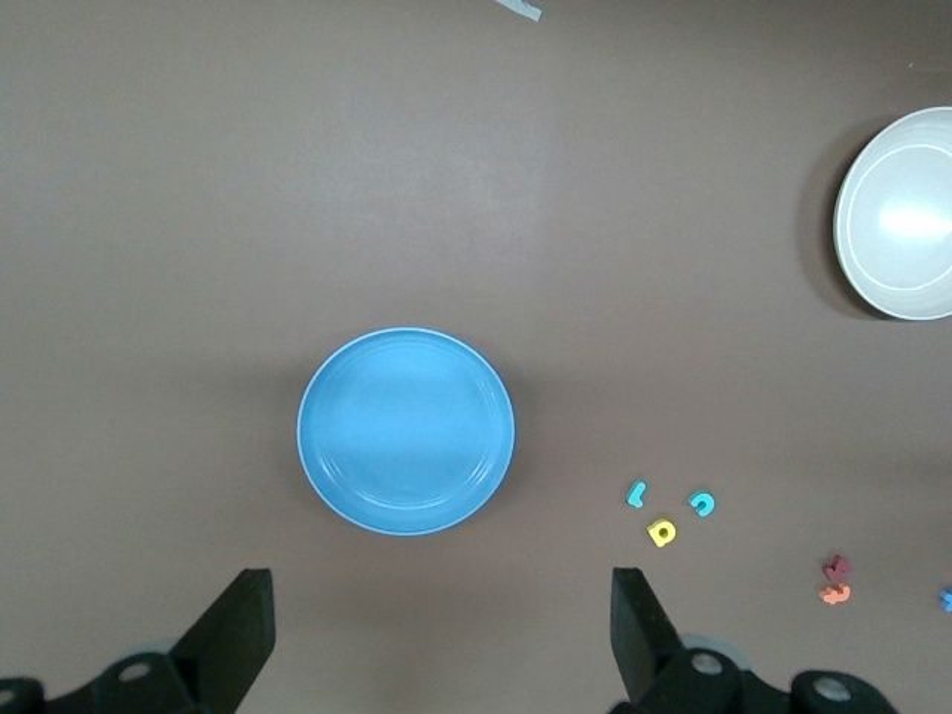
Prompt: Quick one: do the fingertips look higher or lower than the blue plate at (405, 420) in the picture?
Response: Lower

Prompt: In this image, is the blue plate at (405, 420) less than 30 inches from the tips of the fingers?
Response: Yes

